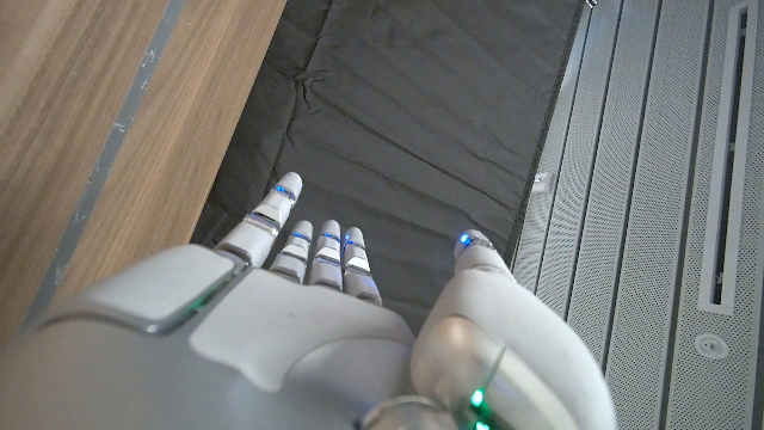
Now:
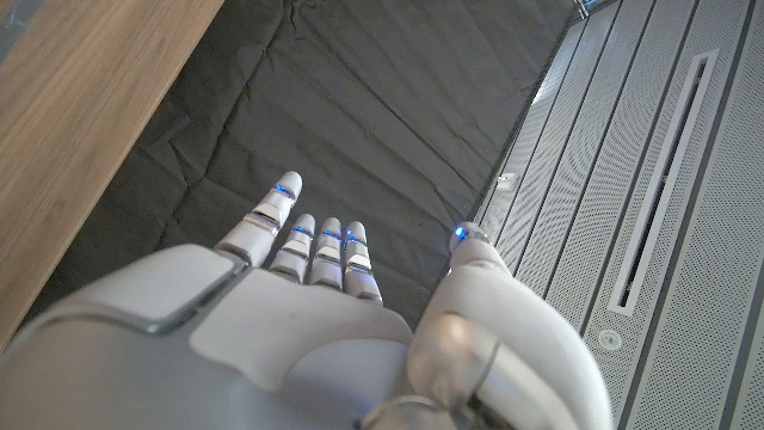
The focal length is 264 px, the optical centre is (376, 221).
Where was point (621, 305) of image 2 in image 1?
[715, 302]
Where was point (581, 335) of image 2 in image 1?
[671, 342]
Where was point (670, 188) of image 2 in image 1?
[742, 157]
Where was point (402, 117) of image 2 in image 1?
[424, 157]
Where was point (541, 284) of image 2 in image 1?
[606, 289]
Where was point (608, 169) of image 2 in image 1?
[655, 152]
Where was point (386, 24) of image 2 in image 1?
[392, 75]
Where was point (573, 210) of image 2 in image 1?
[625, 204]
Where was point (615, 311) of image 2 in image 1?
[709, 310]
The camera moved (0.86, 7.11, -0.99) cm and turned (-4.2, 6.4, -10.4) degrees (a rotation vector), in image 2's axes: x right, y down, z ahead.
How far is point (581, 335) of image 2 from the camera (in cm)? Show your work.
Match in image 1: (671, 342)
Lens distortion: small, but non-square pixels can throw off triangulation
Depth by eye: about 115.3 cm
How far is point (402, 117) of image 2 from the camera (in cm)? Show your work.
Match in image 1: (424, 157)
Lens distortion: small, but non-square pixels can throw off triangulation
Depth by eye: about 76.6 cm
